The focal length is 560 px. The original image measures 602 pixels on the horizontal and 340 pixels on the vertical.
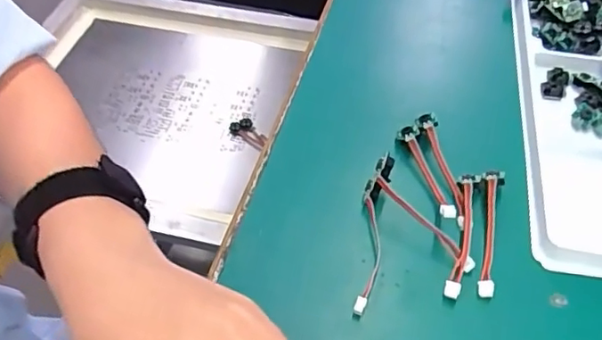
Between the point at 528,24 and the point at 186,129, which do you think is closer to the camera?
the point at 528,24

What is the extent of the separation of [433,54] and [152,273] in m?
0.287

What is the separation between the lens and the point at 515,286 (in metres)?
0.320

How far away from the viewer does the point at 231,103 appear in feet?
2.609

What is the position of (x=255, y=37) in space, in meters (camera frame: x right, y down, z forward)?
(-0.072, -0.209, 0.889)

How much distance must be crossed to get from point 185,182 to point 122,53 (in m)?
0.282

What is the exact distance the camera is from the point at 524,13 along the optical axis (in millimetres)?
469

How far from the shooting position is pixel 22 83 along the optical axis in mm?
340

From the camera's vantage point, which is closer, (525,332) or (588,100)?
(525,332)

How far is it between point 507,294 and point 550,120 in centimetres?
15.1

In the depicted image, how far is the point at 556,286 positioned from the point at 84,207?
25.9 centimetres

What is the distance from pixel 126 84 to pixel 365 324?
61.1cm

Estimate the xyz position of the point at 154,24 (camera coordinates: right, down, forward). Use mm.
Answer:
(-235, -233, 911)

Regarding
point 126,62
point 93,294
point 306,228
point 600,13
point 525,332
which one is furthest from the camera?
point 126,62

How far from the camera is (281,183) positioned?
56.3cm

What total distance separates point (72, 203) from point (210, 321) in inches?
3.73

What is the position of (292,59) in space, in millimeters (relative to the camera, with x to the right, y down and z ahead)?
(-13, -168, 859)

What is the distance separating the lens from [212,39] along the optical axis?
89.8 cm

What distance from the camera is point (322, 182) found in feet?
1.790

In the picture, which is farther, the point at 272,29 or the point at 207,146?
the point at 272,29

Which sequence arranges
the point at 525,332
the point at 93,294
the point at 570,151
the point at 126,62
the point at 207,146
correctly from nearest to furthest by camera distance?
the point at 93,294
the point at 525,332
the point at 570,151
the point at 207,146
the point at 126,62

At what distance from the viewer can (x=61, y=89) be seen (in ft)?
1.155

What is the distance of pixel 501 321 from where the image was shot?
30.6 cm
